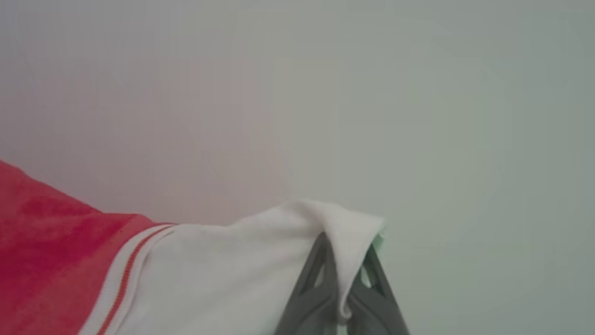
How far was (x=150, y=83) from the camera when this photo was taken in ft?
0.768

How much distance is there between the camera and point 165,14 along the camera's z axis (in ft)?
0.766

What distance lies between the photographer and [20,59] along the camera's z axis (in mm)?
259

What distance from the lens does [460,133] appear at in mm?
207

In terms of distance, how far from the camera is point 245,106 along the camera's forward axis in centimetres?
22.0

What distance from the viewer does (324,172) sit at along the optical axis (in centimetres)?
21.1

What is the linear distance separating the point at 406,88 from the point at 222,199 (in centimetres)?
13.6

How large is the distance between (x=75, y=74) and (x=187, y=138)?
3.46 inches

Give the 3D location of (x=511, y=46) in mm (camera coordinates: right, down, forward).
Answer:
(134, -76, 211)

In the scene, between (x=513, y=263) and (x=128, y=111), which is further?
(x=128, y=111)

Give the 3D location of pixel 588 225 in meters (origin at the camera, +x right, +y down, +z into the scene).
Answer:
(0.167, 0.033, 0.184)

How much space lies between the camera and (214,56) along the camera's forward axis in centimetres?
22.4

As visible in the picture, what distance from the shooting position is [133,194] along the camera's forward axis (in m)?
0.252

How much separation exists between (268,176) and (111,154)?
11.1 cm

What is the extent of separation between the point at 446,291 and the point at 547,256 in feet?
0.195

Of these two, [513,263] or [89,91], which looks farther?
[89,91]

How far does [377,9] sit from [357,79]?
0.162 ft

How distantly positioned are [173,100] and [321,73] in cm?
9.4

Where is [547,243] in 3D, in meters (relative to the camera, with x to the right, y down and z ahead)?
(0.141, 0.043, 0.185)

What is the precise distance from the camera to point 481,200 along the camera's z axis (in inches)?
7.56
